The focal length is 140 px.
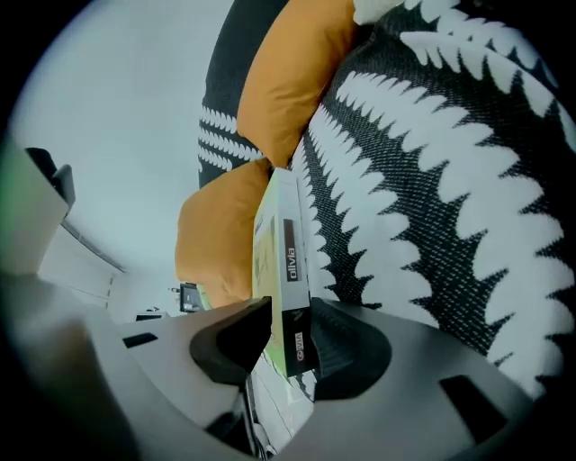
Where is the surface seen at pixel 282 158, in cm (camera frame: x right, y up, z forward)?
(-1.5, 14.2, 25.2)

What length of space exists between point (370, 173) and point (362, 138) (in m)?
0.040

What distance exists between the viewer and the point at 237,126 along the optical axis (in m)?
0.276

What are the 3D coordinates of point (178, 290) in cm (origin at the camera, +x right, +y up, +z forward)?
(-150.0, -81.1, 145.9)

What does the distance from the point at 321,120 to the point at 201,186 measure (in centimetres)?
56.0

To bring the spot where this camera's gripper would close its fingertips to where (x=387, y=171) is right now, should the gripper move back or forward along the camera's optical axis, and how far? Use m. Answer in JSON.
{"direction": "back", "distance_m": 0.029}

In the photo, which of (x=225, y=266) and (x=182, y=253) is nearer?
(x=225, y=266)

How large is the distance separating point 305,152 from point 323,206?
0.110 meters

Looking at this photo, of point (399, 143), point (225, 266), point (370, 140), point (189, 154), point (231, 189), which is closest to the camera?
point (399, 143)

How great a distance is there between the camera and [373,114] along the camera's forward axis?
0.286 ft

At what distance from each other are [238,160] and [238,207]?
0.579 ft

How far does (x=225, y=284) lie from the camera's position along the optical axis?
0.300 metres

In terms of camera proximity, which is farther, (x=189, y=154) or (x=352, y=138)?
(x=189, y=154)

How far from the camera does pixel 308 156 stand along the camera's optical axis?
7.20 inches

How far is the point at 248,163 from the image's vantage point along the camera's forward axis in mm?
366

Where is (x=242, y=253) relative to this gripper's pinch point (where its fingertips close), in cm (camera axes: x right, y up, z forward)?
(-10.2, 0.0, 19.7)

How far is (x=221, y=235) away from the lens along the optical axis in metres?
0.322

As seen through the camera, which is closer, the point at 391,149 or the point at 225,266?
the point at 391,149

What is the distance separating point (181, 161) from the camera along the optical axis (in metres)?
0.437

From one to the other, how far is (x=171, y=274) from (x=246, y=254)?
2383 millimetres

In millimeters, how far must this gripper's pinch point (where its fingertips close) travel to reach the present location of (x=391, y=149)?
139

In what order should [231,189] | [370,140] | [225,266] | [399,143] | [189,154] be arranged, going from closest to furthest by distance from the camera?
[399,143], [370,140], [225,266], [231,189], [189,154]

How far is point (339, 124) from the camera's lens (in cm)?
12.8

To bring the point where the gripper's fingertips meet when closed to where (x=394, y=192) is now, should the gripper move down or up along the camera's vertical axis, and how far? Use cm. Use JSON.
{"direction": "up", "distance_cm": 7.7}

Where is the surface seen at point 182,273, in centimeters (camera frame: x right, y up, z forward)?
(-41.1, -16.4, 43.2)

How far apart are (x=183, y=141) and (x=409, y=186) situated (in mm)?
634

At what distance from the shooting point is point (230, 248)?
0.308 metres
